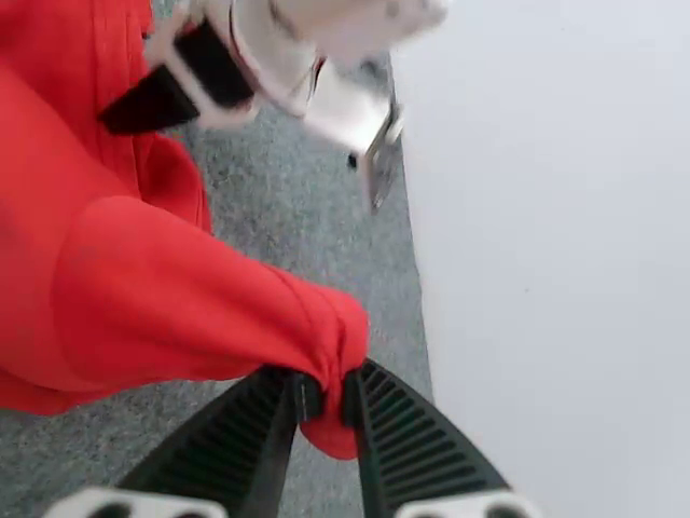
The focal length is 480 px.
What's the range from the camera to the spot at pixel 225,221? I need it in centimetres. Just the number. 36.3
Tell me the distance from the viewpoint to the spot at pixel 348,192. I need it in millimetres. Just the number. 491
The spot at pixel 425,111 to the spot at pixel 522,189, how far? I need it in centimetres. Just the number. 14.0
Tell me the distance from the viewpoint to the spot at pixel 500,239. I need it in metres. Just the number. 0.540
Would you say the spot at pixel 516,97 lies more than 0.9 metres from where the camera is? no
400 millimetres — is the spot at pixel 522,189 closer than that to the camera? no
